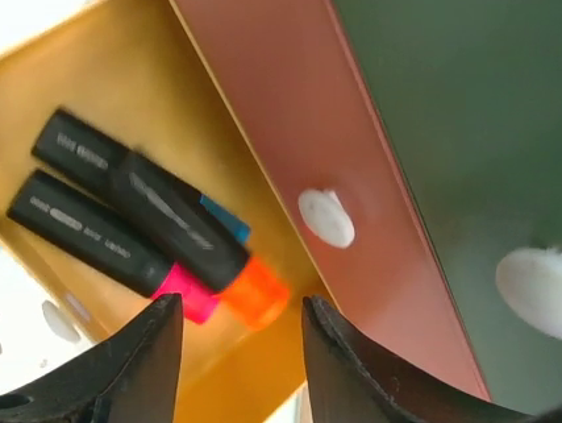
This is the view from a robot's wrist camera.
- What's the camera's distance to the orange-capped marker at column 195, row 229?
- Somewhere near 227 millimeters.
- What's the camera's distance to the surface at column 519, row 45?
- Somewhere near 82 millimeters.
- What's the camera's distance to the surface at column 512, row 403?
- Somewhere near 150 millimeters.
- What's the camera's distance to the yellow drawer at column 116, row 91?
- Somewhere near 229 millimeters.
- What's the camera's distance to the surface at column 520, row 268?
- Somewhere near 103 millimeters.
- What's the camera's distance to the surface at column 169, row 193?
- Somewhere near 223 millimeters.
